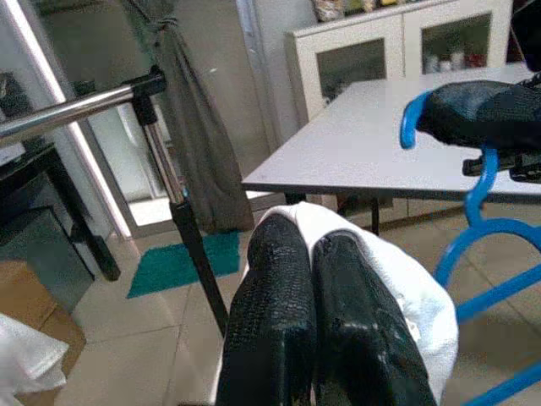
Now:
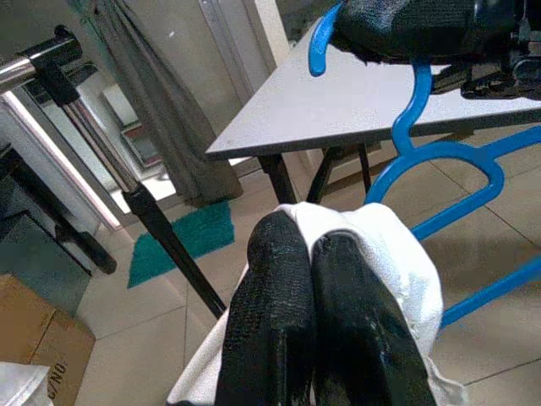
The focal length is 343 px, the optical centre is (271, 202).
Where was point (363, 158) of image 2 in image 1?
[374, 212]
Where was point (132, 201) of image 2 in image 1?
[176, 212]
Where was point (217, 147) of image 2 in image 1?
[252, 180]
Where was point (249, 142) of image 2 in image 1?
[282, 180]
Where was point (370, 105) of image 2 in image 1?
[392, 167]
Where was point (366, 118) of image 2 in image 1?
[387, 177]
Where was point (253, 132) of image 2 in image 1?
[285, 172]
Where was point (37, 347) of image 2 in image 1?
hidden
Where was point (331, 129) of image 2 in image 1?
[356, 182]
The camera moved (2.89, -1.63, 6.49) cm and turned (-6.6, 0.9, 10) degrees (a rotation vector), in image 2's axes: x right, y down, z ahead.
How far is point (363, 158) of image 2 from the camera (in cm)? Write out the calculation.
Same point in image 1: (374, 212)
Lens distortion: small
With the camera's turn undone = (374, 212) rotated by (6.6, -0.9, -10) degrees = (366, 155)
Disparity in x = 366 − 363 = 3 px, too small to triangulate
Depth ≈ 114.3 cm
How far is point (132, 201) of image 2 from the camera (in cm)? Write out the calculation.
Same point in image 1: (176, 212)
Lens distortion: small
With the camera's turn undone = (176, 212) rotated by (6.6, -0.9, -10) degrees = (170, 190)
Disparity in x = 170 − 132 = 38 px
Pixels from centre = 170 − 271 = -101 px
Depth = (focal length × move right − pixels from centre × move ahead) / disparity = (343 × 2.89 − (-101) × 6.49) / 38 = (991.27 − (-655.49)) / 38 = 1646.76 / 38 = 43.3 cm
